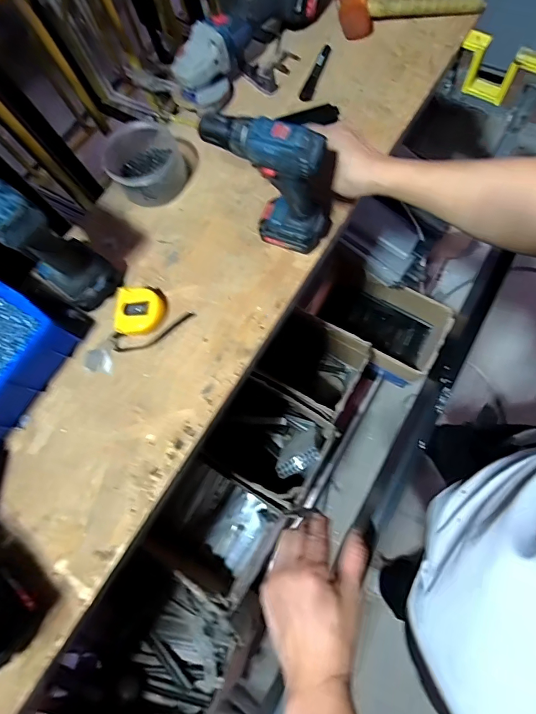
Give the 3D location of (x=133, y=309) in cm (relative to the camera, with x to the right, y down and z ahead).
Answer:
(-18.7, -7.5, 60.3)

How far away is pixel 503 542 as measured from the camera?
0.31 metres

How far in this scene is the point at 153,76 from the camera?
82.4 cm

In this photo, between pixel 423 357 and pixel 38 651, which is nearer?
pixel 38 651

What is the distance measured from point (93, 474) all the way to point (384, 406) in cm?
101.3

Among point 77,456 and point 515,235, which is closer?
point 515,235

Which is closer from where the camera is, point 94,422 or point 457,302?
point 94,422

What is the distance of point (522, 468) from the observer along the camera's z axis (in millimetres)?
387

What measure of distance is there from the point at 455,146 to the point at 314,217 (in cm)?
147.2

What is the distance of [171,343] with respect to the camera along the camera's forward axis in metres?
0.61

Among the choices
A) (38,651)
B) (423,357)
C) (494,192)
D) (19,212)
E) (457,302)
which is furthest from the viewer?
(457,302)

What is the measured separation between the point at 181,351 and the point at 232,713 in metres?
1.15

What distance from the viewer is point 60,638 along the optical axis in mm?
548

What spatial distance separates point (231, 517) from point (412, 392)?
2.286ft

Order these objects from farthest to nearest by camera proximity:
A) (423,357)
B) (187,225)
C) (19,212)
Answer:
(423,357) > (187,225) > (19,212)

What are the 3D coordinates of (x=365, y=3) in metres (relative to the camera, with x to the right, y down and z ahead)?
(0.185, -0.681, 0.686)

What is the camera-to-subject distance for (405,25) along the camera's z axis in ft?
2.29

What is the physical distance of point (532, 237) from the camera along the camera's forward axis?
38.9cm

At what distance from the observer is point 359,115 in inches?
26.35

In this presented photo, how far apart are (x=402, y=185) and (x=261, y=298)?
257 millimetres

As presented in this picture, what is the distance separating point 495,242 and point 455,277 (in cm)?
114.8

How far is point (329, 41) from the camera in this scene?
71.8 cm

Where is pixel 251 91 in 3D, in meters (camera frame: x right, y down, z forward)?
(-0.033, -0.504, 0.719)
